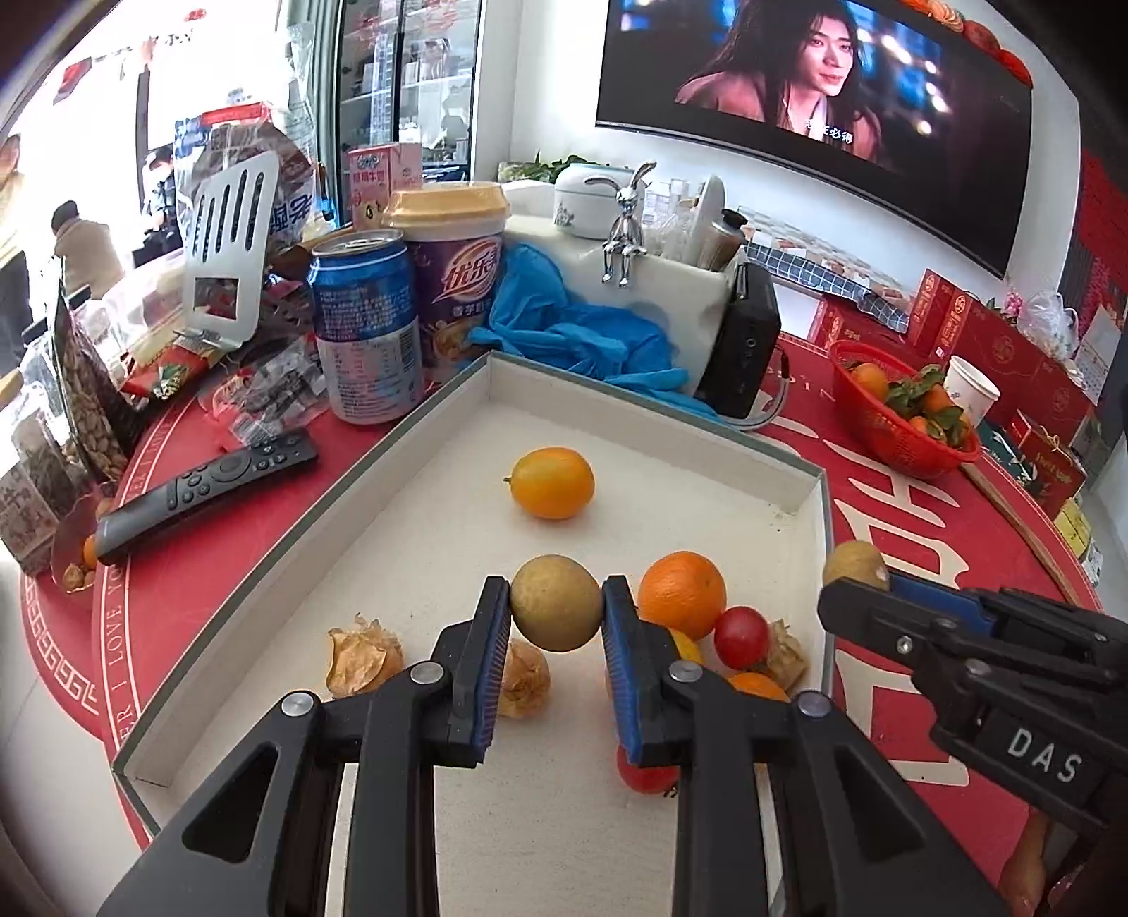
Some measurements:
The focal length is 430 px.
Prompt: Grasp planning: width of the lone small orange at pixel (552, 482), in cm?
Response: 3.5 cm

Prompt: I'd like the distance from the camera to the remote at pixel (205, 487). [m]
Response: 0.179 m

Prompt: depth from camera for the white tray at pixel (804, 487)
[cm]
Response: 21.1 cm

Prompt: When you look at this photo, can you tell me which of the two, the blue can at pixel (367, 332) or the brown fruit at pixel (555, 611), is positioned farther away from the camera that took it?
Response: the blue can

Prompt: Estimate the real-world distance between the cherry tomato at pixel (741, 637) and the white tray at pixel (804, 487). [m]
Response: 0.118 m

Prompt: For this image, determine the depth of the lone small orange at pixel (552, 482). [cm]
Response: 18.6 cm

